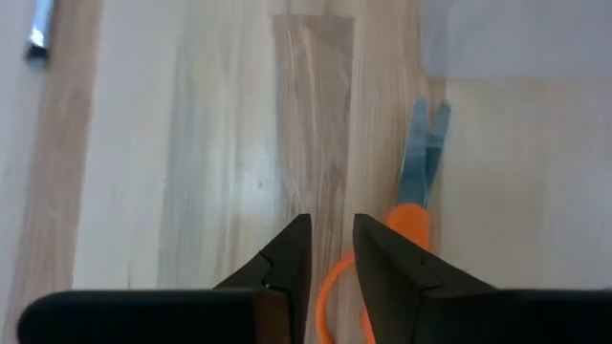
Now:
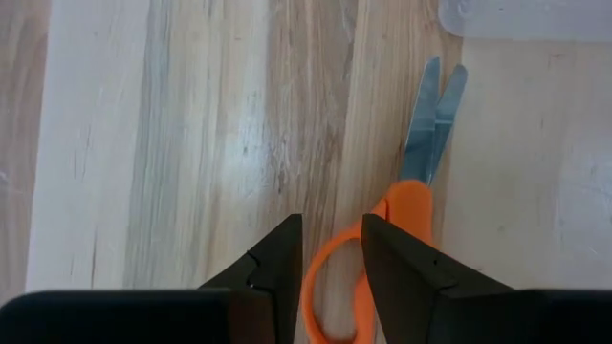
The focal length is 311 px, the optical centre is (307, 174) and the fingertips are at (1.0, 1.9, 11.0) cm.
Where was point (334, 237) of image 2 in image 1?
[342, 259]
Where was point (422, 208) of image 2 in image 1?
[420, 229]
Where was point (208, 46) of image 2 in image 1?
[226, 98]
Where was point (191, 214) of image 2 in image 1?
[215, 243]
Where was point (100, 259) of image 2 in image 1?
[135, 284]
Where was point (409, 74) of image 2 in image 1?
[401, 113]
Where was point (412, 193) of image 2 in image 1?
[410, 216]
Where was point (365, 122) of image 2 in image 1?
[365, 156]
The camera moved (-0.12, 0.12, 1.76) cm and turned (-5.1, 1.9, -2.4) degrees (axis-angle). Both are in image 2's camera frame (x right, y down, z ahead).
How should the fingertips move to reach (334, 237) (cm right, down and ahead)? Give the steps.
In image 1: (342, 259)
Lens distortion: small
With the camera's turn undone = (342, 259) rotated by (5.1, -1.9, 2.4) degrees = (328, 231)
Disparity in x = 328 - 334 = -6 px, too small to triangulate
Estimated depth ≈ 12.7 cm
Right of the camera = (x - centre x) × depth / focal length = (334 - 307) × 12.7 / 311 = 1.1 cm
Down from the camera = (y - centre y) × depth / focal length = (237 - 174) × 12.7 / 311 = 2.6 cm
Offset = (right, down, depth) - fingertips = (1.1, 2.6, 12.7) - (1.0, 1.9, 11.0) = (0.1, 0.7, 1.7) cm
If I closed now, would that point be between the fingertips? maybe
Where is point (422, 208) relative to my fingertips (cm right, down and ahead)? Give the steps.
In image 1: (420, 229)
Lens distortion: small
With the camera's turn undone = (420, 229) rotated by (5.1, -1.9, 2.4) degrees = (405, 205)
Disparity in x = 405 - 422 = -17 px
Pixels from centre = 405 - 307 = 98 px
Depth = (focal length × move right - pixels from centre × move ahead) / disparity = (311 × (-0.12) - 98 × 1.76) / (-17) = (-37.32 - 172.48) / (-17) = -209.8 / (-17) = 12.3 cm
Right of the camera = (x - centre x) × depth / focal length = (422 - 307) × 12.3 / 311 = 4.5 cm
Down from the camera = (y - centre y) × depth / focal length = (208 - 174) × 12.3 / 311 = 1.3 cm
Offset = (right, down, depth) - fingertips = (4.5, 1.3, 12.3) - (1.0, 1.9, 11.0) = (3.5, -0.6, 1.3) cm
If I closed now, would that point be between the fingertips? maybe
